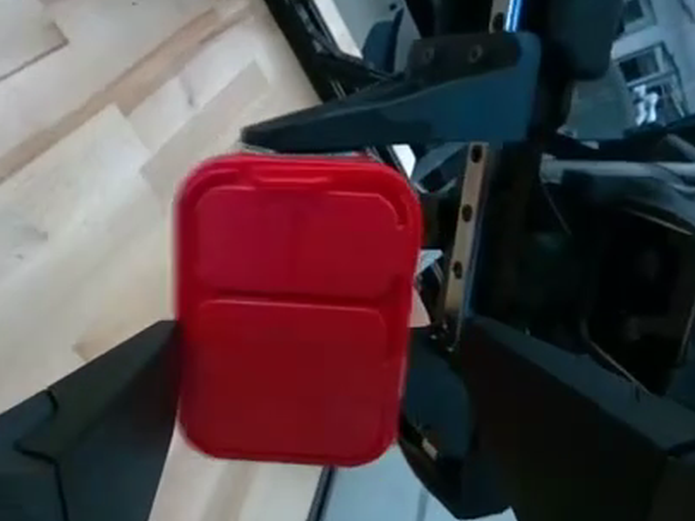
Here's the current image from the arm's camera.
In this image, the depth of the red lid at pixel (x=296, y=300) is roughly 0.106 meters.
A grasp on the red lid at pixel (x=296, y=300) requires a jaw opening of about 0.045 meters.
